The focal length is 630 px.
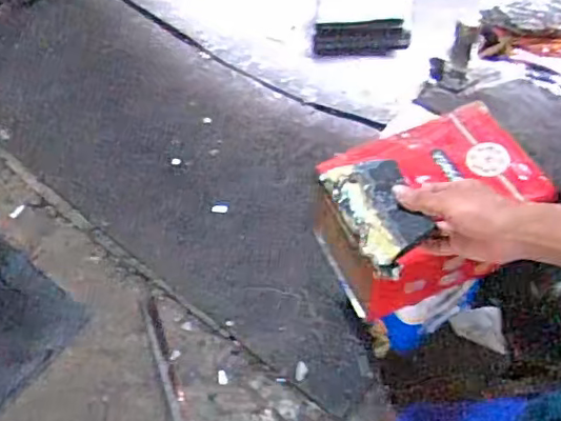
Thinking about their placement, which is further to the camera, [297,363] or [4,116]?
[4,116]

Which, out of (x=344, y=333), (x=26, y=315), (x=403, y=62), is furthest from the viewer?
(x=403, y=62)

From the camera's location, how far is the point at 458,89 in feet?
4.734

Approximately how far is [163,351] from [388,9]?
116.5cm

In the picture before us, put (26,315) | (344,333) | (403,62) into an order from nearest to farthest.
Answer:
(344,333) < (26,315) < (403,62)

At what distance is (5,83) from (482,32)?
4.508 feet

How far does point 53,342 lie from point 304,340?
61.8cm

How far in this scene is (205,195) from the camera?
5.515ft

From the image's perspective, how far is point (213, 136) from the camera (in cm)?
178.3

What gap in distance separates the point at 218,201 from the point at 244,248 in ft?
0.532

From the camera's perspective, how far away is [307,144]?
1.738 m

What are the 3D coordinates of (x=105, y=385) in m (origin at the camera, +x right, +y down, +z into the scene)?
(-0.405, 0.405, 1.448)

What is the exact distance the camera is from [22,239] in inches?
65.07

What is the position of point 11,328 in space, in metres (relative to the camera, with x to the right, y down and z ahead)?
(-0.666, 0.292, 1.536)

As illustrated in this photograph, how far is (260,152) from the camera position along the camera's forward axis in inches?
68.78

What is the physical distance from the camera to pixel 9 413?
56.26 inches

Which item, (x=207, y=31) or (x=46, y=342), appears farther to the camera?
(x=207, y=31)

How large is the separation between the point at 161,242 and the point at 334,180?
1018mm

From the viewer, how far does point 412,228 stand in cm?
61.7

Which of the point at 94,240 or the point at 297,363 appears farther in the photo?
the point at 94,240

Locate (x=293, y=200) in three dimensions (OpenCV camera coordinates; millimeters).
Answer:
(33, -27, 1664)

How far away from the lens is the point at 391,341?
1376 millimetres

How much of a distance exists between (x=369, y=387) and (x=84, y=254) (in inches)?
31.28
